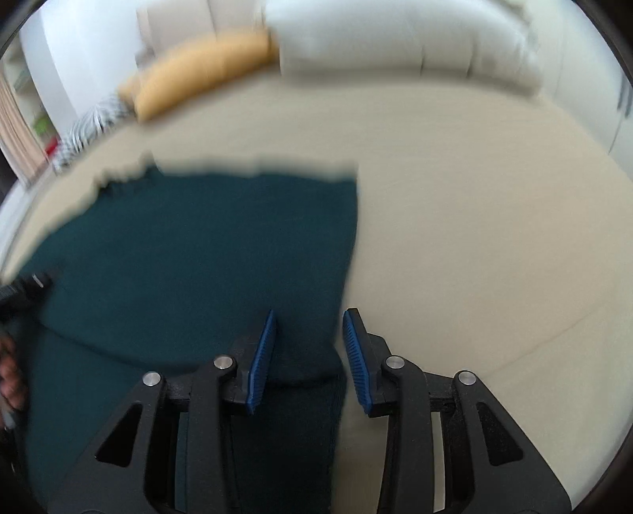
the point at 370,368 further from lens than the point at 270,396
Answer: no
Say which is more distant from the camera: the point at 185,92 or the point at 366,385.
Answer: the point at 185,92
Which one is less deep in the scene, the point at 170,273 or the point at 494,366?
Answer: the point at 494,366
